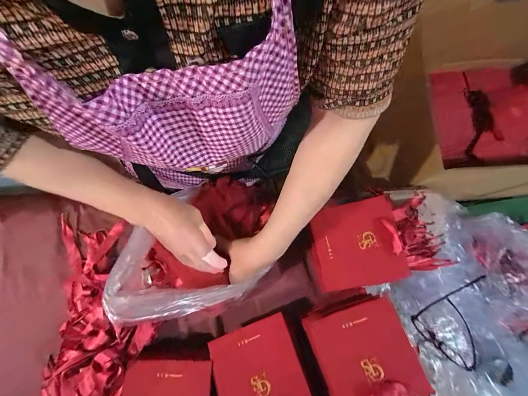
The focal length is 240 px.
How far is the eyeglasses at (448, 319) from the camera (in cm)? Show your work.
Opposite edges: (470, 280), (470, 371)
Actual span ≈ 16.3 cm
Span in pixels = 371 − 280 = 91 px
Distance from the camera = focal length × actual span / span in pixels = 240 × 16.3 / 91 = 43.0 cm
